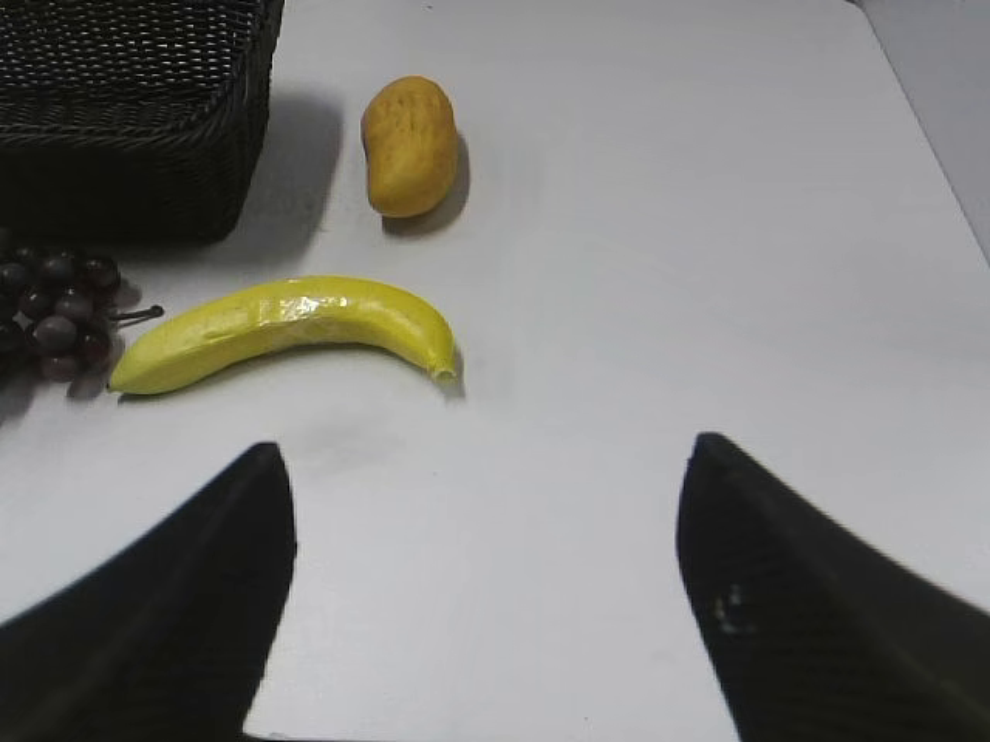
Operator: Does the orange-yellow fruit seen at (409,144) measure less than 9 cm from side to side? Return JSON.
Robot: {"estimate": true}
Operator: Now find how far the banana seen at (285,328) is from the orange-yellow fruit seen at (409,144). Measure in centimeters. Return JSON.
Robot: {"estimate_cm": 13.0}
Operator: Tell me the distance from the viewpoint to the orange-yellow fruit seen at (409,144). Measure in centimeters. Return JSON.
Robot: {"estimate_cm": 42.7}
